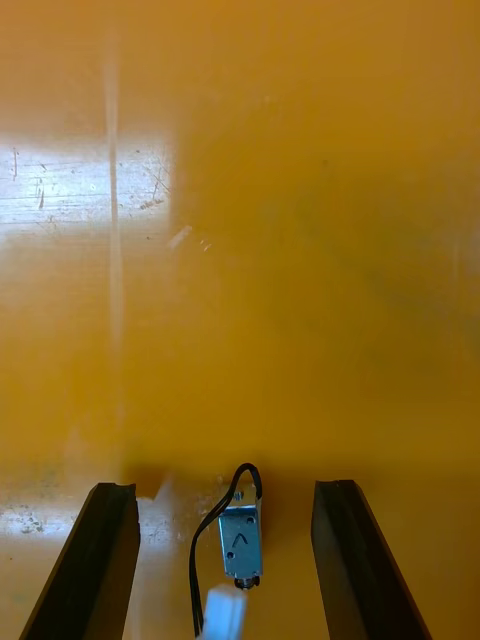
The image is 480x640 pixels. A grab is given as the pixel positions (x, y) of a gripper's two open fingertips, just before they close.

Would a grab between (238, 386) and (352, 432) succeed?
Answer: No

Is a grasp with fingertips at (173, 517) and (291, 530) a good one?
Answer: Yes

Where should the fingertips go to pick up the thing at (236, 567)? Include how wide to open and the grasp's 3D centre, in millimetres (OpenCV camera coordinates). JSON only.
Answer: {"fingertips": [[147, 524], [318, 516]], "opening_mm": 48, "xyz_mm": [0, 58, 108]}

